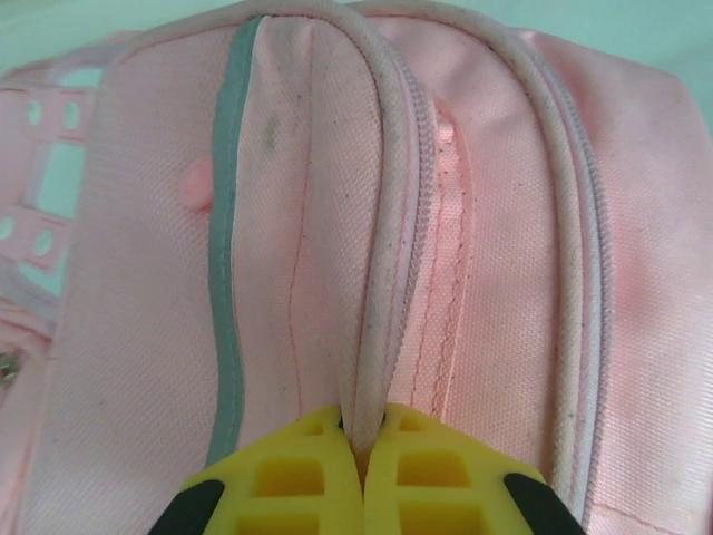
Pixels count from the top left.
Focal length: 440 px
Input: Give me the range from the camera to the spot at pixel 39,39.
Output: 33.6 centimeters
Input: Could you check which is nearer to the camera, the spot at pixel 605,18 or the spot at pixel 462,456?
Output: the spot at pixel 462,456
Input: I want to know how far the spot at pixel 462,456 is from the spot at pixel 351,299.
Output: 3.2 centimeters
Input: Estimate, in the real 3D scene, the distance from the spot at pixel 436,455 to the spot at pixel 359,330.
Output: 2.5 centimeters
Input: Please compute the straight-line distance between the spot at pixel 390,224 and the spot at pixel 605,18.
Output: 40.5 centimeters
Input: How far from the camera would you say the spot at pixel 359,330 is?
Output: 8.1 centimeters
